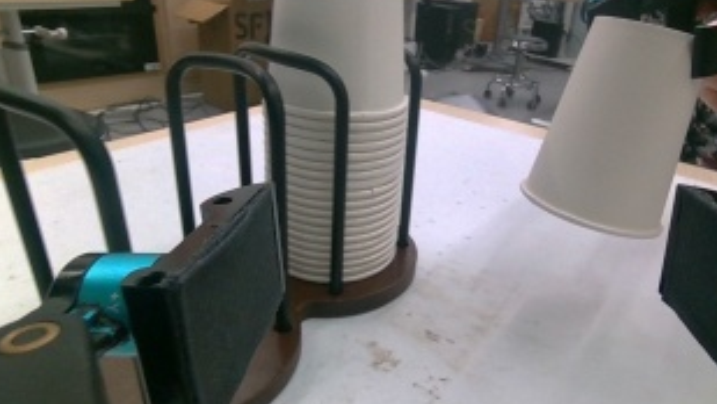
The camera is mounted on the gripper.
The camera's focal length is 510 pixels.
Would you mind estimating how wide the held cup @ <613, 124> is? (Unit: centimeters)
6.1 centimeters

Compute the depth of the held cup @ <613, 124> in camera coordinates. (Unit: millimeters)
235 millimeters

